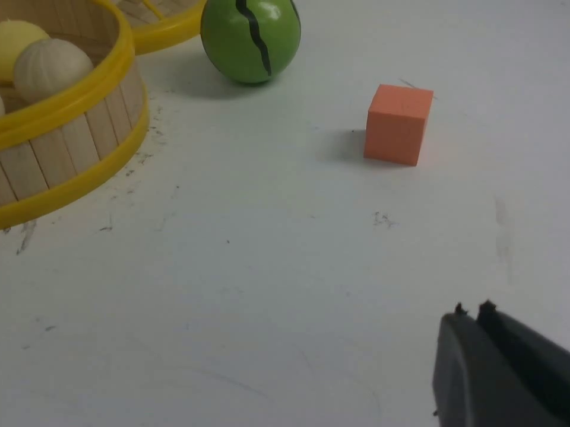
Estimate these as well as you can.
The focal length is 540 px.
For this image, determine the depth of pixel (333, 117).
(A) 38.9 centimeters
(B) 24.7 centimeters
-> A
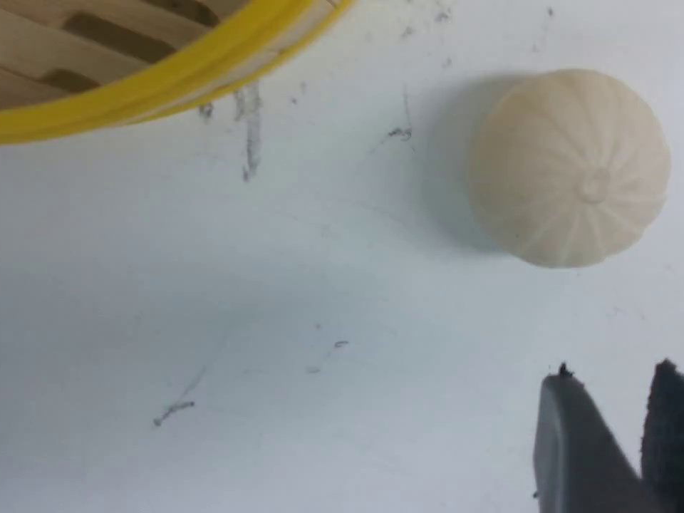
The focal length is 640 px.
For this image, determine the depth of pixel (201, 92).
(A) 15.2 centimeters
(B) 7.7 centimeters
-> A
